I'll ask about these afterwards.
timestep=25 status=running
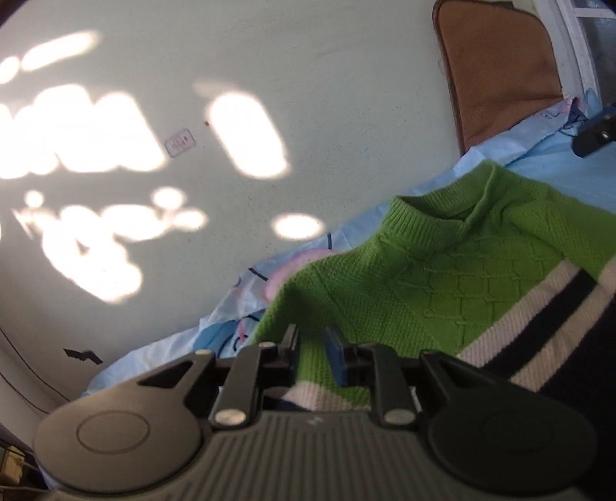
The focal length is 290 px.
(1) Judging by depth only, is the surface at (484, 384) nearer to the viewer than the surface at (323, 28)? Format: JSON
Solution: {"value": true}
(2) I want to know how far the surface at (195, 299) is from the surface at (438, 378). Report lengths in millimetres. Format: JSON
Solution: {"value_mm": 563}
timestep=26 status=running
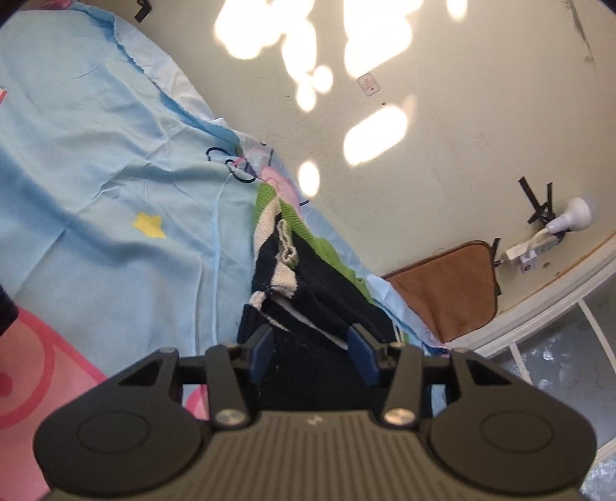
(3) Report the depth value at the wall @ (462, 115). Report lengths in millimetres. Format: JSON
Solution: {"value_mm": 392}
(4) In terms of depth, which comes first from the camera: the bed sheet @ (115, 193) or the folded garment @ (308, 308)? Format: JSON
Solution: {"value": "bed sheet"}
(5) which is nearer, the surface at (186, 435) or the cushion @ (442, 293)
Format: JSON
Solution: {"value": "surface at (186, 435)"}
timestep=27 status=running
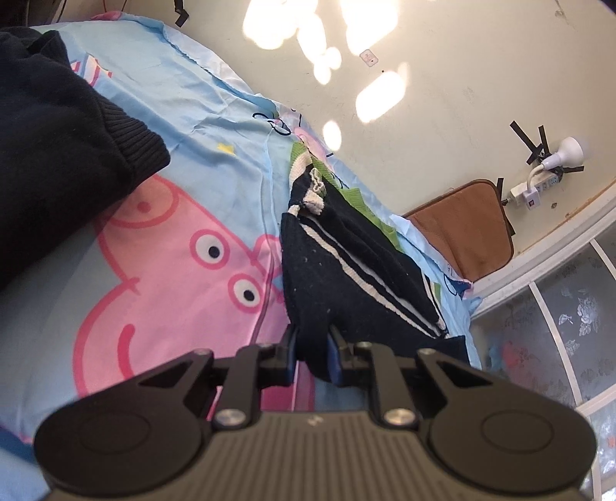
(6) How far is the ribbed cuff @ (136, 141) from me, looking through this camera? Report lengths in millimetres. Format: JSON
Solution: {"value_mm": 149}
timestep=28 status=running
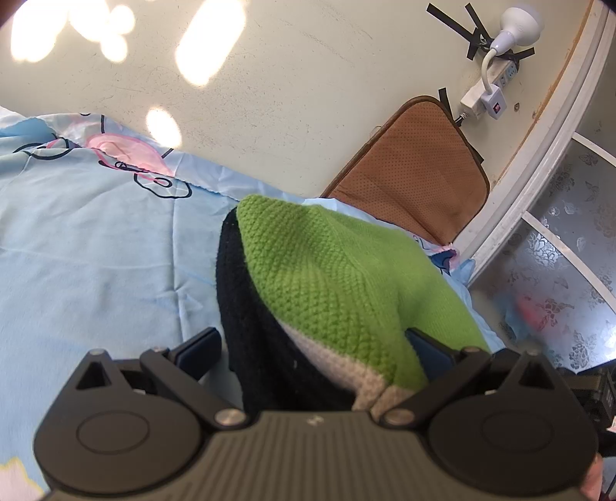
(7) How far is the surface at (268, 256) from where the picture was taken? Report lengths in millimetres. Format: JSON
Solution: {"value_mm": 121}
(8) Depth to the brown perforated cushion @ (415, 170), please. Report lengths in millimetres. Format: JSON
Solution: {"value_mm": 461}
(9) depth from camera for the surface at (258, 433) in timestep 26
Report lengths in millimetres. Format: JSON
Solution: {"value_mm": 51}
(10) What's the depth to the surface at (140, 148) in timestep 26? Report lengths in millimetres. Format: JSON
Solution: {"value_mm": 202}
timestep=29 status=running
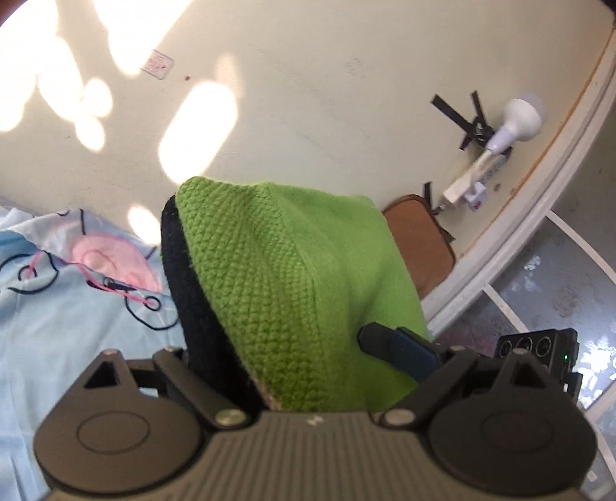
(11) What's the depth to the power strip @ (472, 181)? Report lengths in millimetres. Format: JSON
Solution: {"value_mm": 409}
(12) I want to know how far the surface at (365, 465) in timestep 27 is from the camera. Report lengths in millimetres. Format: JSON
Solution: {"value_mm": 44}
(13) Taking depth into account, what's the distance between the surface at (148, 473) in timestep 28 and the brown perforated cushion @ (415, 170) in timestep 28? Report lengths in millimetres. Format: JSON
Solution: {"value_mm": 515}
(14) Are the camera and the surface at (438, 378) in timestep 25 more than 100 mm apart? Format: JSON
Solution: {"value": false}
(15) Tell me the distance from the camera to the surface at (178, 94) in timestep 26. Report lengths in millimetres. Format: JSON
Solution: {"value_mm": 293}
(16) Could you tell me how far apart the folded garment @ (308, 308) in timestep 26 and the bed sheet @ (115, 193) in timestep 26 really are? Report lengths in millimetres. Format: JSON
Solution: {"value_mm": 204}
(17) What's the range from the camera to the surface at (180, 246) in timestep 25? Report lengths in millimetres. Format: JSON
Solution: {"value_mm": 496}
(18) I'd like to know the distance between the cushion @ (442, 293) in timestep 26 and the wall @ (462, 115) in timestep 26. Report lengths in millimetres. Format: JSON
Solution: {"value_mm": 405}
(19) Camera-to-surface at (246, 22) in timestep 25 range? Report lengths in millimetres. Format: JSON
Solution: {"value_mm": 317}
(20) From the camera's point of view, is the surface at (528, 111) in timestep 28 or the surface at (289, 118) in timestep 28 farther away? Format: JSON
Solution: {"value": "surface at (528, 111) in timestep 28"}
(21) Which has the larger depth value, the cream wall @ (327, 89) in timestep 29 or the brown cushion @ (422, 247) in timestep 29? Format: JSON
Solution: {"value": "brown cushion"}
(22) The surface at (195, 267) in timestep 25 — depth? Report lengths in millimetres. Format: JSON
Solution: {"value_mm": 522}
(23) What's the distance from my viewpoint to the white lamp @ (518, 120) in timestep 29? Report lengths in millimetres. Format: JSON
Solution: {"value_mm": 345}
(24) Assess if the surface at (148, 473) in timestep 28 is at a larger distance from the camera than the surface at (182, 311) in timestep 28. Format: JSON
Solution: {"value": false}
